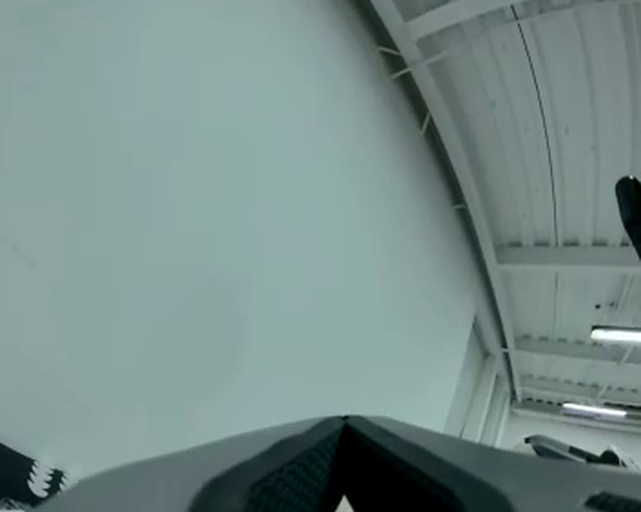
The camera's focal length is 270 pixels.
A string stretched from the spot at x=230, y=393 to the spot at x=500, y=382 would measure 375.2 cm.
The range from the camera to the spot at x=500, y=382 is 295.1 cm.
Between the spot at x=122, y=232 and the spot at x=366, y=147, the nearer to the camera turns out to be the spot at x=122, y=232.
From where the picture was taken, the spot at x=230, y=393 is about 60.0 cm away.
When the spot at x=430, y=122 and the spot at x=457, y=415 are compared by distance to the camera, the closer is the spot at x=430, y=122.
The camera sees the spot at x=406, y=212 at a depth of 118.1 cm.
